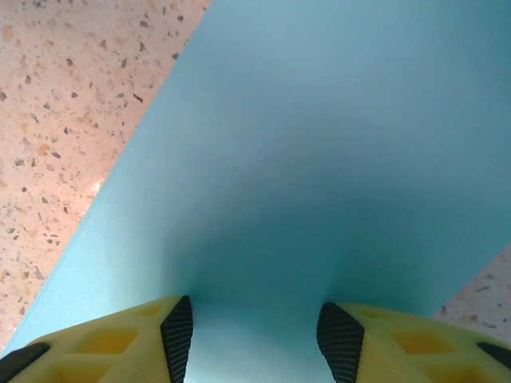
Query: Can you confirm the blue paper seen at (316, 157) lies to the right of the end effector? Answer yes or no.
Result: Yes.
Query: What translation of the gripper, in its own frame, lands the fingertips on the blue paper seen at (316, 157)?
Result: 0.6 inches to the right; 1.8 inches up; 0.4 inches forward.
